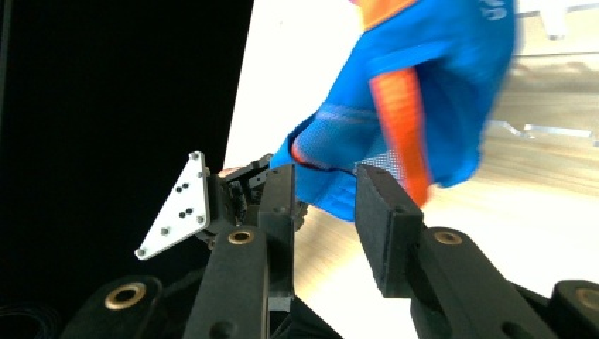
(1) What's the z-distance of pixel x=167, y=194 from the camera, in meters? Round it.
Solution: 1.24 m
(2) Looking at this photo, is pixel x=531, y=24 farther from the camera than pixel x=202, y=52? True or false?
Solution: false
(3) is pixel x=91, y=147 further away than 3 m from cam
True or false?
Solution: false
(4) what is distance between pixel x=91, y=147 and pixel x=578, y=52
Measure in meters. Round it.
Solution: 1.23 m
